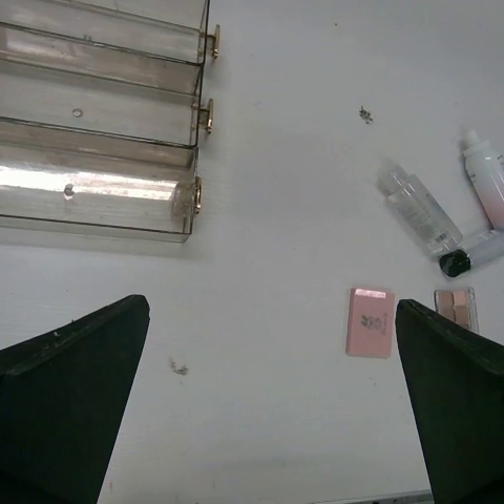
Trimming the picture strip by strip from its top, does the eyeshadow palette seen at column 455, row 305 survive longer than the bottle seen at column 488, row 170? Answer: Yes.
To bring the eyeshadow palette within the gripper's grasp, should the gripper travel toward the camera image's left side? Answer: No.
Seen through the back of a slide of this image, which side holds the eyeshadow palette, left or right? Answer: Left.
